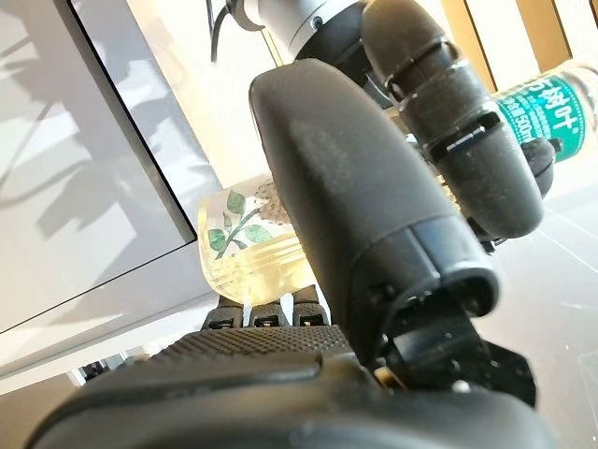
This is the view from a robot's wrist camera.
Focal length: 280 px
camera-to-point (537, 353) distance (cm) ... 22
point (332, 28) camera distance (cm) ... 14
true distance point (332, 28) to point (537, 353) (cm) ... 27
